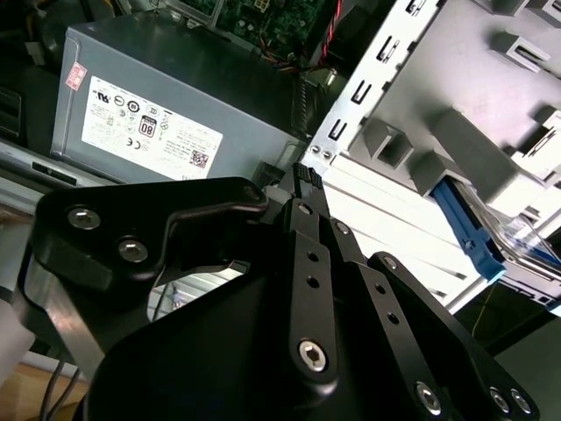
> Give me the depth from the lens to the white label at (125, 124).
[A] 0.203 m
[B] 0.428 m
[A] 0.203 m
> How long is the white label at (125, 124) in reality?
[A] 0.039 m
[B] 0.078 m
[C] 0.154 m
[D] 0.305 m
[B] 0.078 m
